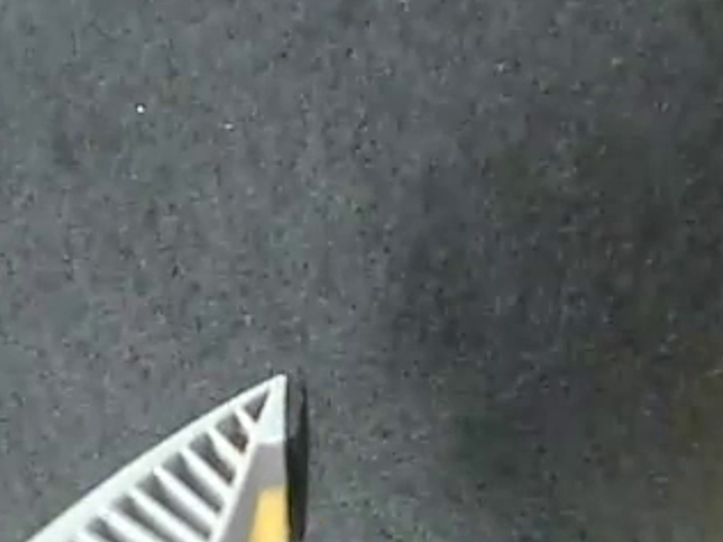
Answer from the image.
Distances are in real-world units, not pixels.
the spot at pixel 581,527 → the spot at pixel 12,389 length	104 millimetres
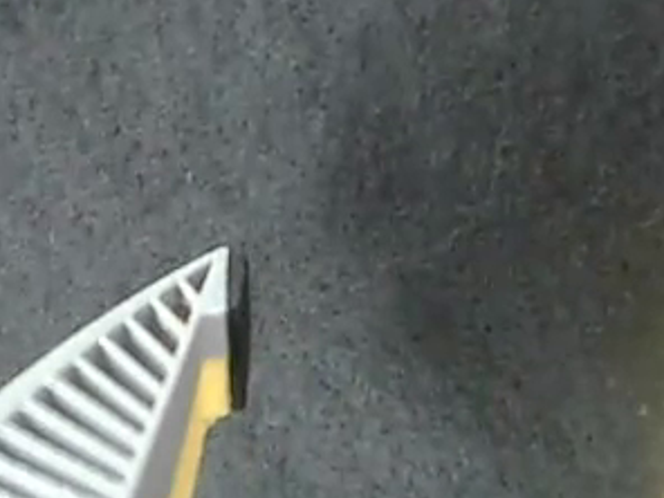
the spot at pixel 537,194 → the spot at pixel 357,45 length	36 millimetres
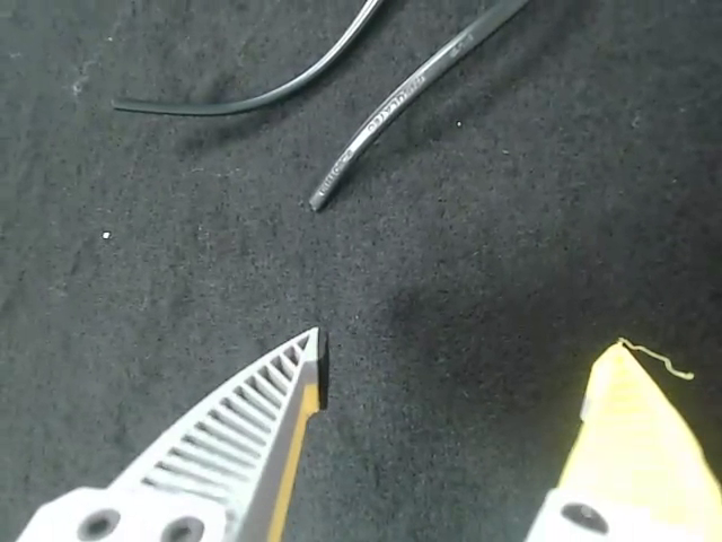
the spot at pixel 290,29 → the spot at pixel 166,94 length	58 millimetres
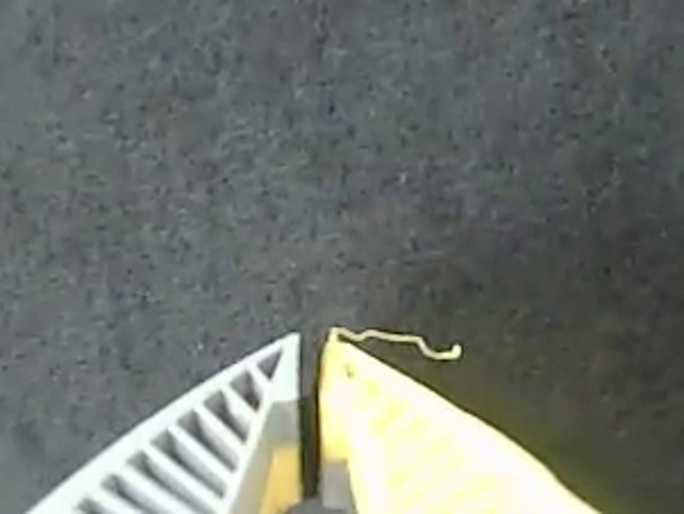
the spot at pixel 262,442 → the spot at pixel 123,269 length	74 millimetres
